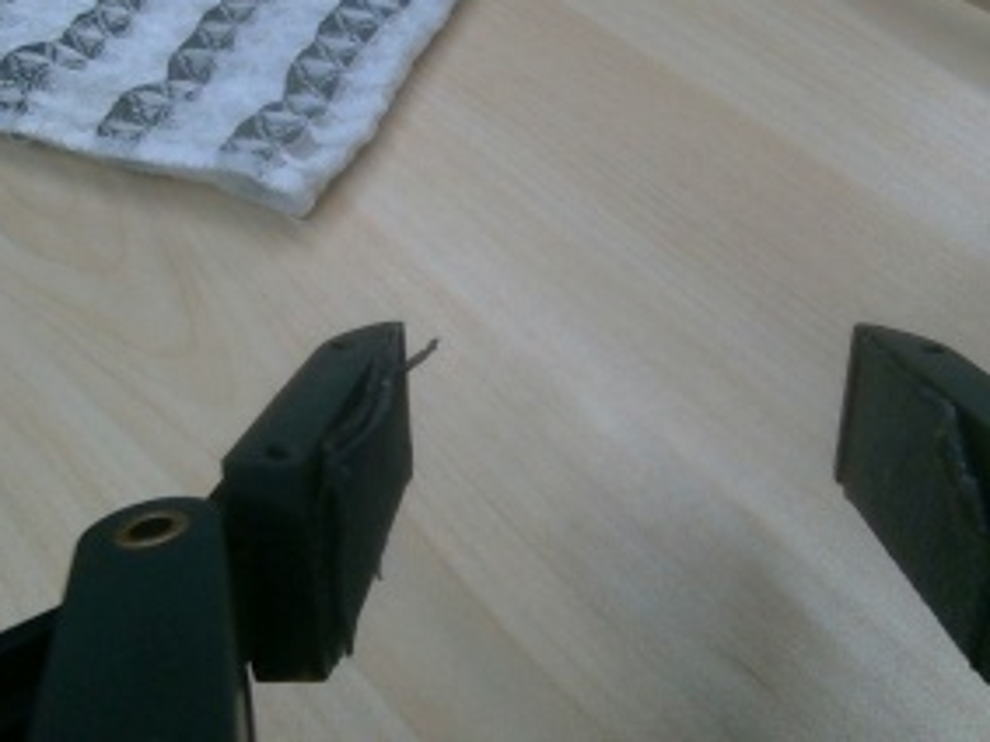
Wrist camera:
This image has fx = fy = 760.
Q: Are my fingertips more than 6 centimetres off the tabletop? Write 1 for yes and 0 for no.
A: 0
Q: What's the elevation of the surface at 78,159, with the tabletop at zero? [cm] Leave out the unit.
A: 0.0
